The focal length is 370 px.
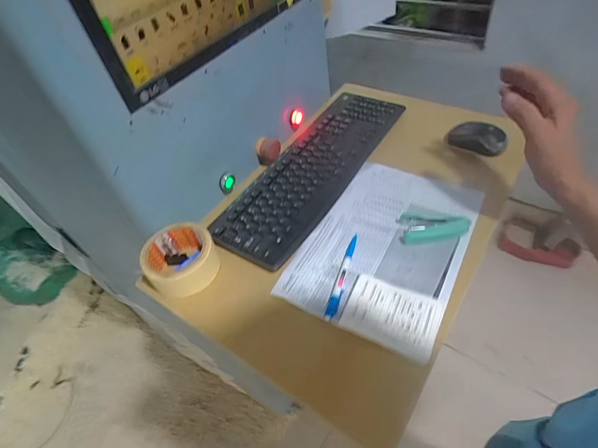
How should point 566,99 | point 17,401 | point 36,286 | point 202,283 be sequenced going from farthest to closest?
point 36,286
point 17,401
point 202,283
point 566,99

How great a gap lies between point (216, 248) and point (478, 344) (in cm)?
136.2

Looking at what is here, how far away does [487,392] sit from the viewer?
1.444 meters

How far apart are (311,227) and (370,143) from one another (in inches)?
8.59

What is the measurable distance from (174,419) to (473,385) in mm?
1196

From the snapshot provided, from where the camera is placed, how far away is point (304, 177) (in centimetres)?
61.0

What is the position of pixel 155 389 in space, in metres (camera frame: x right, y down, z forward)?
(-0.597, 0.689, 1.523)

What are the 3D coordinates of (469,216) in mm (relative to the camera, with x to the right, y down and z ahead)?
(245, -11, 526)

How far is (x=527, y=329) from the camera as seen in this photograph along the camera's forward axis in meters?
1.495

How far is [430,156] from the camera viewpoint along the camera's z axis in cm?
64.7

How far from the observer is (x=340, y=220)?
562mm

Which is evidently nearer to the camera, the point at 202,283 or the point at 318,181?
the point at 202,283

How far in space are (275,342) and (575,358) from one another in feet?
4.897

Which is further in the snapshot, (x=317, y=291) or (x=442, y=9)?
(x=442, y=9)

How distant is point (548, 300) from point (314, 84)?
1.400m

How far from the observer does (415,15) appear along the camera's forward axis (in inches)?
62.73

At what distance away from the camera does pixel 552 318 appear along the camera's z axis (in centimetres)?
149.4

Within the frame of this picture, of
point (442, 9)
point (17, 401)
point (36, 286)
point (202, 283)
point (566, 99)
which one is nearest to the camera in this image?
point (566, 99)

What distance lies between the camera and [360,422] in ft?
1.264

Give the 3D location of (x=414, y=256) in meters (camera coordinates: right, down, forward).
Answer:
(0.160, 0.045, 0.508)

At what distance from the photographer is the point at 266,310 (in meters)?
0.478

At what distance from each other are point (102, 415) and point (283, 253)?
1.447 meters

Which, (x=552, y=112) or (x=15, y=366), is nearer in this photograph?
(x=552, y=112)
